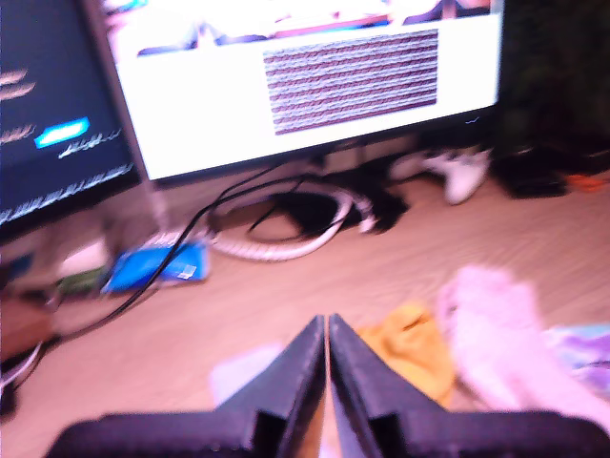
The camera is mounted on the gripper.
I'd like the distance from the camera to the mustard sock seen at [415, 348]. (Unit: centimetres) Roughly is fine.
Around 39 cm.

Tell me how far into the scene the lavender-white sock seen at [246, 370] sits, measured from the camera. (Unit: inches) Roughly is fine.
Around 16 in.

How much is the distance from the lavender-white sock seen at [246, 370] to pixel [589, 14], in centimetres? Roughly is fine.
Around 71 cm.

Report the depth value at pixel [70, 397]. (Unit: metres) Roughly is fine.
Around 0.40 m.

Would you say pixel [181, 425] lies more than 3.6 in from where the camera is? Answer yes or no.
No.

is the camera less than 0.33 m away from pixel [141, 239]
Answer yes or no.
No.

